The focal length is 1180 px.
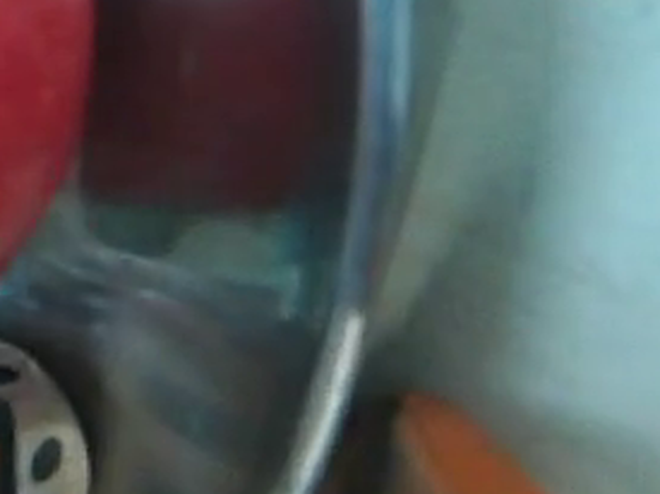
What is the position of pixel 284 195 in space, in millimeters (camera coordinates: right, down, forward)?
(-5, -5, 123)

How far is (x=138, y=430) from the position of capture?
0.146 m

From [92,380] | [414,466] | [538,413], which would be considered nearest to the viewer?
[414,466]

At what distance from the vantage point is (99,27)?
12.9 centimetres

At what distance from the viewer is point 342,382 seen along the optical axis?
126 millimetres

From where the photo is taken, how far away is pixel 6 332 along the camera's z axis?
0.153 meters

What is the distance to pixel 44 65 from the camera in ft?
0.341

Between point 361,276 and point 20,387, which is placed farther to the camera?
point 20,387

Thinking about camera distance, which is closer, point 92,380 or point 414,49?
point 414,49

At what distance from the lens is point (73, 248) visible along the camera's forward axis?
143 mm

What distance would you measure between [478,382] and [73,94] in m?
0.053

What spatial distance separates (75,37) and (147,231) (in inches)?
1.27

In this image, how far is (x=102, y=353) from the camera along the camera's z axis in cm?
14.6

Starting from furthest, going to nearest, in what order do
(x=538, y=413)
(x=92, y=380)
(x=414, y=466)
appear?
(x=92, y=380) → (x=538, y=413) → (x=414, y=466)

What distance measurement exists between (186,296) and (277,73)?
3.1 cm

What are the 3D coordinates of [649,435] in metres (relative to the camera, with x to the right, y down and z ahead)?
(0.031, 0.018, 0.123)

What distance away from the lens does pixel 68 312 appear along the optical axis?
14.7 centimetres

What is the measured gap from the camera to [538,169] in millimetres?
118

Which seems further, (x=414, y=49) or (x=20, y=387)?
(x=20, y=387)

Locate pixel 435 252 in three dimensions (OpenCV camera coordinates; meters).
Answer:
(0.011, 0.001, 0.126)

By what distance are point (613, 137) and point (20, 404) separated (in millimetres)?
75

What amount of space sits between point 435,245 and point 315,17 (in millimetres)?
28
